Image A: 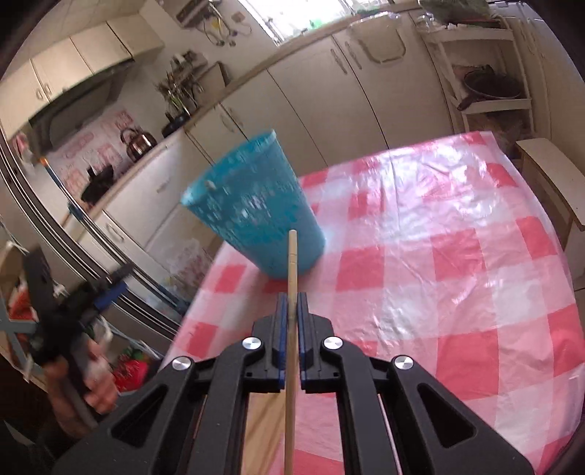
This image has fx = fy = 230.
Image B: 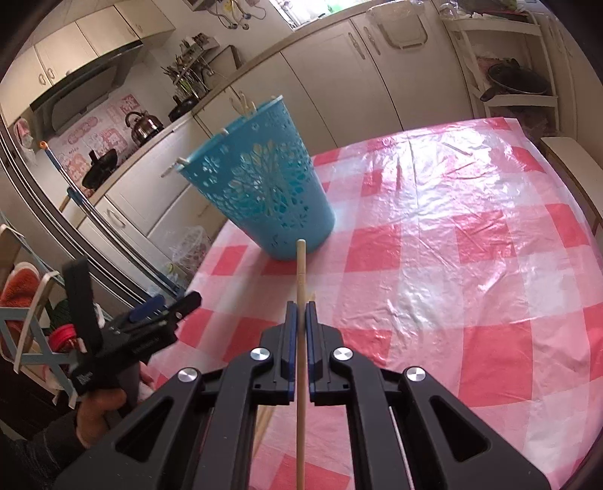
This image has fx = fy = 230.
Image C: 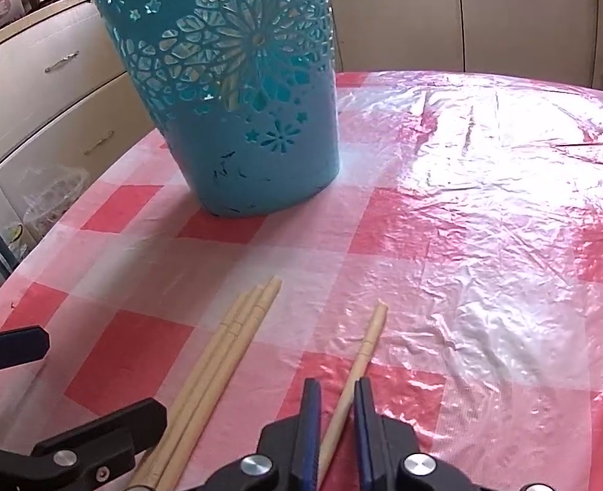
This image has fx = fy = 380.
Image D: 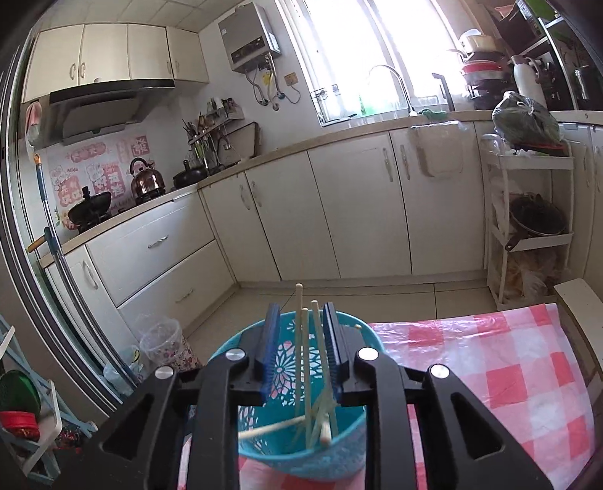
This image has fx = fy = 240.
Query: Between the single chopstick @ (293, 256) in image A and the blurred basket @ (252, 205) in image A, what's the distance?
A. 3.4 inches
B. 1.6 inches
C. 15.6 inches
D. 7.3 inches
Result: A. 3.4 inches
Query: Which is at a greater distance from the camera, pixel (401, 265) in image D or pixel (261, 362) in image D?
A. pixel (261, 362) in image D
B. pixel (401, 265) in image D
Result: B. pixel (401, 265) in image D
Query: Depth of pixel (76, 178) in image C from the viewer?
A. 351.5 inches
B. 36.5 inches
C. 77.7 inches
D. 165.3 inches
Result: B. 36.5 inches
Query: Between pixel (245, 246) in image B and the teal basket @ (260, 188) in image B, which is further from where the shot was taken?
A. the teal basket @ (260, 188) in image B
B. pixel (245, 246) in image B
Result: B. pixel (245, 246) in image B
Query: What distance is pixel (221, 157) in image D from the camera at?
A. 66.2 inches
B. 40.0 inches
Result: A. 66.2 inches
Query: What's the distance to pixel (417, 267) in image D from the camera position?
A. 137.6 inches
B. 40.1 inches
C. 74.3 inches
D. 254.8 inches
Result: B. 40.1 inches
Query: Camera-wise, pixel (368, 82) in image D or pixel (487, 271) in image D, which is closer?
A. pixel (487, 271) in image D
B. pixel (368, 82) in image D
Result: A. pixel (487, 271) in image D
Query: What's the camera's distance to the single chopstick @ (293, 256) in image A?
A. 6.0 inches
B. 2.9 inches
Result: A. 6.0 inches
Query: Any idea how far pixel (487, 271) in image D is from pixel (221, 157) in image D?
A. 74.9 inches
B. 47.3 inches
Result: A. 74.9 inches
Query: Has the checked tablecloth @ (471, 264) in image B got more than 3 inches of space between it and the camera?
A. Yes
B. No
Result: A. Yes
